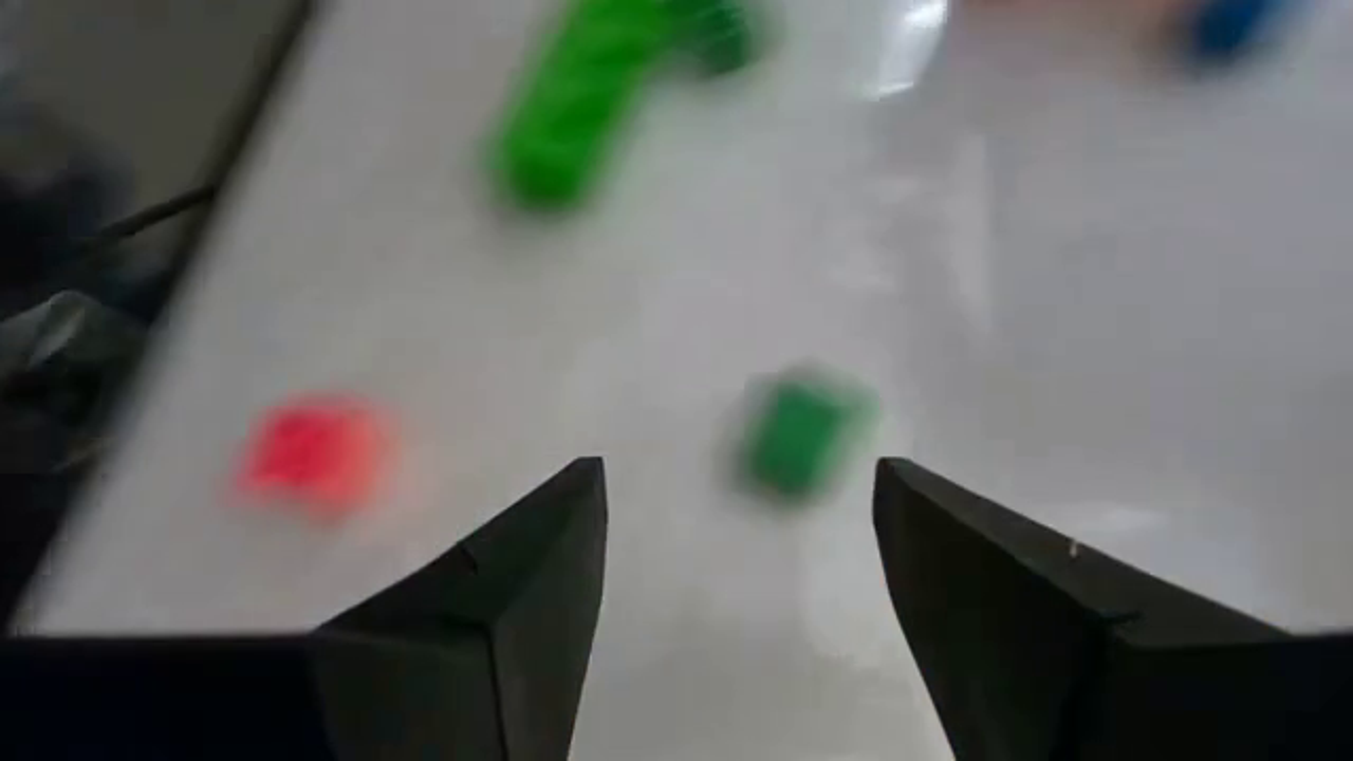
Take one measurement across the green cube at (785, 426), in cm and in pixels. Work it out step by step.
Actual size ≈ 2.9 cm
Edge pixels: (755, 410), (841, 456)
Size in the image = √((841 - 755)² + (456 - 410)²) = 98 px
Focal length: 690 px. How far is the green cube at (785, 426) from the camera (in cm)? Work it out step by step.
Depth = focal length × actual size / size in the image = 690 × 2.9 / 98 = 20.4 cm
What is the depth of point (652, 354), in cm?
25.7
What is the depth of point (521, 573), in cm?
6.9
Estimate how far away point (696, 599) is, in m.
0.221
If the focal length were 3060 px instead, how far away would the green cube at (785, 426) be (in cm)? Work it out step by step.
Depth = focal length × actual size / size in the image = 3060 × 2.9 / 98 = 90.6 cm
